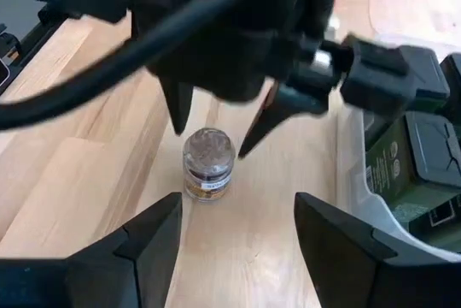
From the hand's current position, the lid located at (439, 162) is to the right.
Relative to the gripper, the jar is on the left.
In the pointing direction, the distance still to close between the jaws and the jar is 9.4 centimetres.
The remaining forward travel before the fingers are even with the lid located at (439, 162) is 5.8 centimetres.
